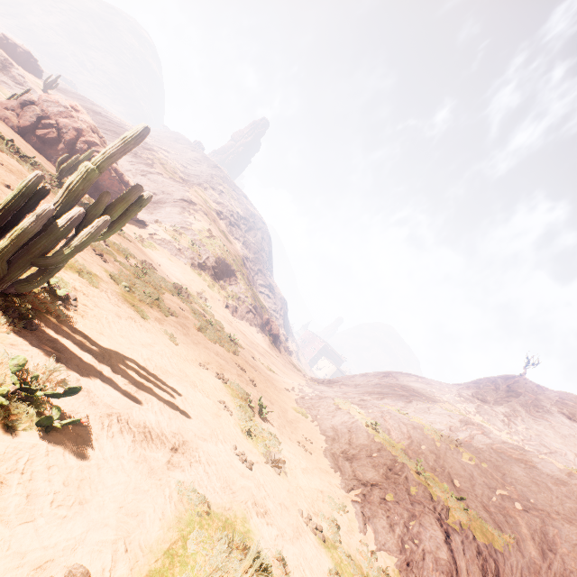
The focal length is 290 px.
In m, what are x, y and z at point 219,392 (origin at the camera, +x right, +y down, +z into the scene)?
(-2.33, 3.51, 9.73)

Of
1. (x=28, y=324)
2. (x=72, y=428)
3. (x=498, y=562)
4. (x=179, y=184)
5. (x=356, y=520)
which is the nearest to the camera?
(x=72, y=428)

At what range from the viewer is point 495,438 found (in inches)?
744

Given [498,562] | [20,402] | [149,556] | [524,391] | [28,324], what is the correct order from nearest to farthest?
[149,556] < [20,402] < [28,324] < [498,562] < [524,391]

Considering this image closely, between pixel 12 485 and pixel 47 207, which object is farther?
pixel 47 207

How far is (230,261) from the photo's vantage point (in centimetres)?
4234

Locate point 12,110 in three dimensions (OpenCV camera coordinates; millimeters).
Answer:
(-20593, -13270, 21500)

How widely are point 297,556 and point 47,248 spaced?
7.11 meters

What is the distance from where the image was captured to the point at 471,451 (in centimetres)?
1741

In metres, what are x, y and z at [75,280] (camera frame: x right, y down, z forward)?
(-5.92, -0.21, 8.01)

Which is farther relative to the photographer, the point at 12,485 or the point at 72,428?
the point at 72,428

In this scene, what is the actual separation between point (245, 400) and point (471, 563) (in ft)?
28.8

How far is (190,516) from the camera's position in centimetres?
425

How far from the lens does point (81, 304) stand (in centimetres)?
716

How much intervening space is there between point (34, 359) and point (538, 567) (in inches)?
673

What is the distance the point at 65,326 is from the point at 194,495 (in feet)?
13.3

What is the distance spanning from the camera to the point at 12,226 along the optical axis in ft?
16.2

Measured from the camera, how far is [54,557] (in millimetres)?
2615

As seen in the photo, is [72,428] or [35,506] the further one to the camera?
[72,428]

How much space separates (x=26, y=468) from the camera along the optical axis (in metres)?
3.05

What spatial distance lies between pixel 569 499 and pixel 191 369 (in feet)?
60.5

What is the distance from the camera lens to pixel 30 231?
4312 millimetres

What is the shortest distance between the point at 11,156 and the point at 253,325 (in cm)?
3036
